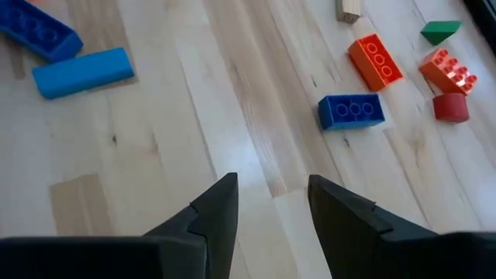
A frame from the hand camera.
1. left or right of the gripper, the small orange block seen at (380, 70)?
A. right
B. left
A
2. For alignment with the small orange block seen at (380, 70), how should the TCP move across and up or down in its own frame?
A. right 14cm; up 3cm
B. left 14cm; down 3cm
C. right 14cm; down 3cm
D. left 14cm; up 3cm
A
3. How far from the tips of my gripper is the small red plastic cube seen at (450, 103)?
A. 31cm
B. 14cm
A
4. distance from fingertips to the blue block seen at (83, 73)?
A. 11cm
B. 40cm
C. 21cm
C
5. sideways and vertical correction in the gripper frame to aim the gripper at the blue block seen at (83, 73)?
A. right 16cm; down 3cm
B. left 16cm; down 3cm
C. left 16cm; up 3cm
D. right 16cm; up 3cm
C
